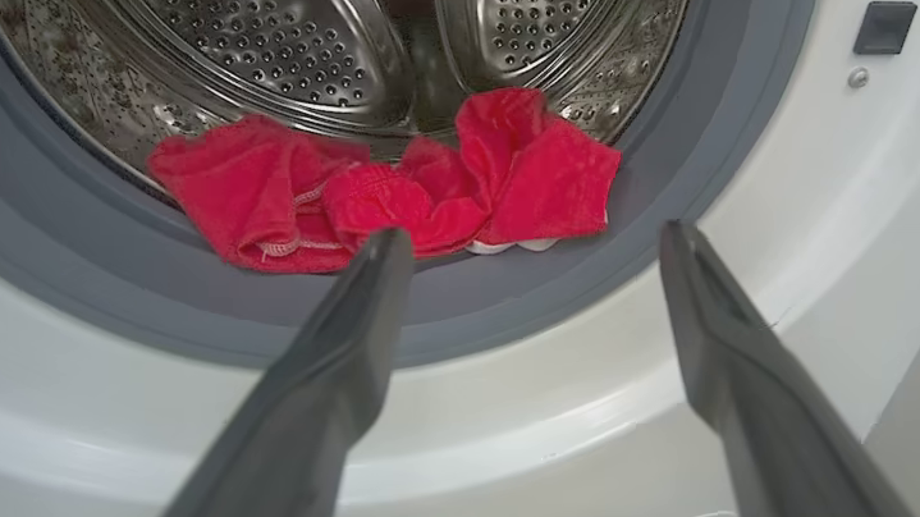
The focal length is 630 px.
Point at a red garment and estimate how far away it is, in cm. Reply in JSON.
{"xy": [283, 193], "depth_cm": 32.7}
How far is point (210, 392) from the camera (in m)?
0.313
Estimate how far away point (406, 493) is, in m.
0.379
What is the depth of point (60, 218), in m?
0.268
